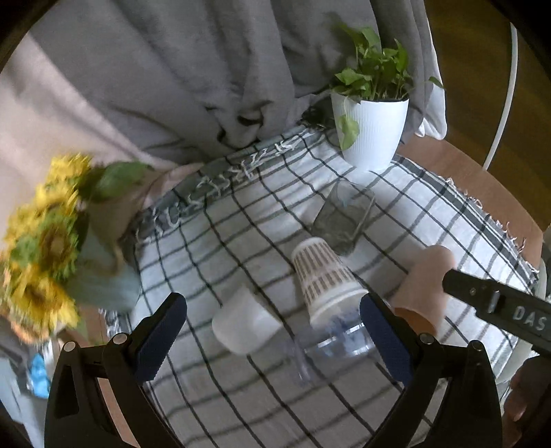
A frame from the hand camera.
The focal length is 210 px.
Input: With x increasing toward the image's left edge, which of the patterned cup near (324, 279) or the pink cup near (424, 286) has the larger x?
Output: the patterned cup
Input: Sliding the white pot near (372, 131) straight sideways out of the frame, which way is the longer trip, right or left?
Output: left
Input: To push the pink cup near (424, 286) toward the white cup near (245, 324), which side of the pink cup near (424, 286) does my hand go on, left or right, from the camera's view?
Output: right
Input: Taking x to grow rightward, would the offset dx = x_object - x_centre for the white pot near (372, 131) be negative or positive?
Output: positive
